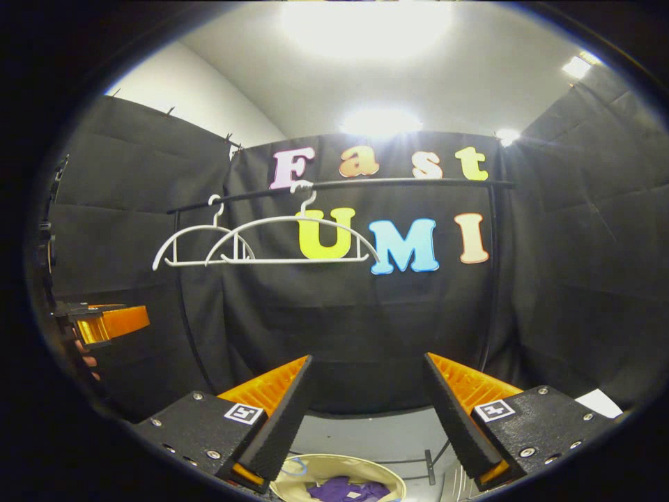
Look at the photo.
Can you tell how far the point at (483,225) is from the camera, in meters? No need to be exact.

0.96 meters or so.

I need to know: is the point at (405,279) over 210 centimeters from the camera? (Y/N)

N

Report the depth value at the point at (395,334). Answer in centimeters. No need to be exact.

I'd say 99 centimeters.

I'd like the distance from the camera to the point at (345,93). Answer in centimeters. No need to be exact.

That's 204 centimeters.

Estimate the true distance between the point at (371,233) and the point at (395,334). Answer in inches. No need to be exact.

Estimated: 23 inches.

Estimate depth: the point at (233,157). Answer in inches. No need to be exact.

About 53 inches from the camera.

